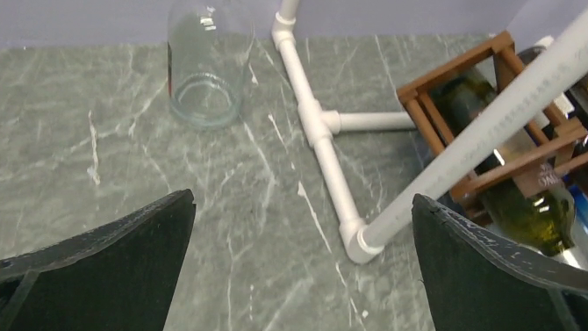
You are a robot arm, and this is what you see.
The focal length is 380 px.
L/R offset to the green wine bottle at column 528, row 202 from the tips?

right 20.1 centimeters

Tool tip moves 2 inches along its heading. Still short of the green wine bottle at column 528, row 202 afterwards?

yes

